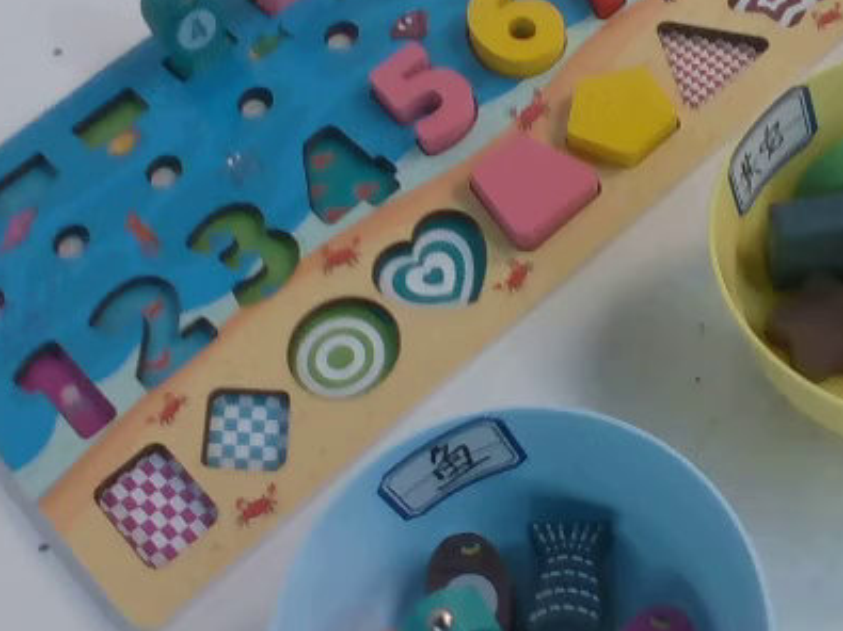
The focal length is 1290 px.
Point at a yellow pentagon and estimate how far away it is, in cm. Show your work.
Position in the image: (624, 116)
Edges: (570, 116), (675, 116)
Size in pixels = 675 - 570 = 105 px
Actual size ≈ 3.3 cm
Distance from the camera = focal length * actual size / size in pixels = 1290 * 3.3 / 105 = 40.5 cm
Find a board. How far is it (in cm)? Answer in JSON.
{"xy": [201, 282], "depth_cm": 41.1}
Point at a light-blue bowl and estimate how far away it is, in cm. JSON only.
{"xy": [679, 553], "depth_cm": 32.8}
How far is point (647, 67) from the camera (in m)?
0.43
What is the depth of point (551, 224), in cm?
39.3
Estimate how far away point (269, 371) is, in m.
0.39
